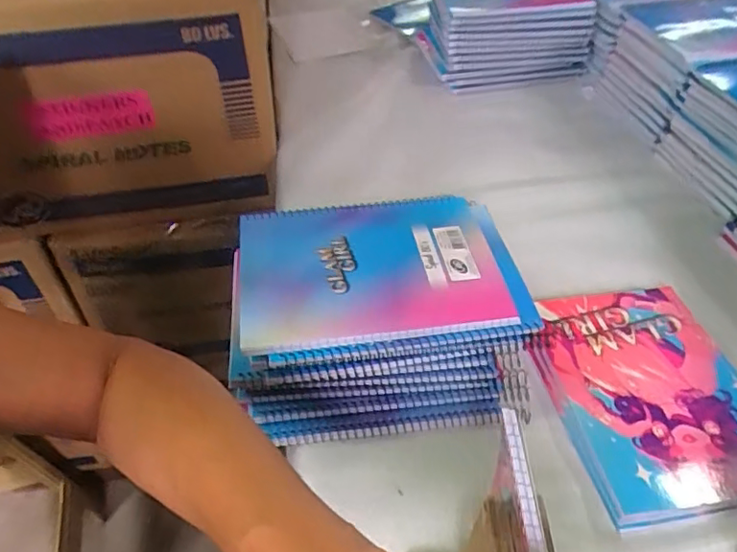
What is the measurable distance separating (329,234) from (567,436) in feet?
0.81

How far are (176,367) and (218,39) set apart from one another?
1.364 feet

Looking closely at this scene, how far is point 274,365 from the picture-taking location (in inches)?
15.91

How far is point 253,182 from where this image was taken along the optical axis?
77.3cm

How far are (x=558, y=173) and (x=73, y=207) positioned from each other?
61.5cm

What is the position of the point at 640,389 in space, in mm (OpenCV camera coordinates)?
(219, 91, 468)

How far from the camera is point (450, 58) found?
0.88m

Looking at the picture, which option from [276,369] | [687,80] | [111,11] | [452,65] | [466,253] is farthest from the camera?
[452,65]

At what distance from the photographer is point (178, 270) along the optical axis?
0.84 m

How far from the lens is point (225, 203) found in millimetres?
780

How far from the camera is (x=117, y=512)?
1.25 metres

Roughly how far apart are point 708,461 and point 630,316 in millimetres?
142

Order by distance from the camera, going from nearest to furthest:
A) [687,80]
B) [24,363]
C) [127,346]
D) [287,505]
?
[287,505] < [24,363] < [127,346] < [687,80]

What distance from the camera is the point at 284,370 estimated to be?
1.352 feet

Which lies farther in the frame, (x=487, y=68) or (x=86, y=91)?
(x=487, y=68)

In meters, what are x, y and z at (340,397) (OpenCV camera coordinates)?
(-0.022, 0.094, 0.451)

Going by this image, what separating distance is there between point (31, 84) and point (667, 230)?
716mm

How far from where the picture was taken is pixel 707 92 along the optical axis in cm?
66.9

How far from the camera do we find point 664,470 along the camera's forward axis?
0.42 metres

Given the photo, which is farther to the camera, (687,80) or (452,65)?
(452,65)

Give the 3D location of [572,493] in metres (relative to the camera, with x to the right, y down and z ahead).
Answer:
(0.148, 0.157, 0.421)

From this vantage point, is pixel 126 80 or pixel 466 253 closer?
pixel 466 253

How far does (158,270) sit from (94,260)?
8.6 centimetres
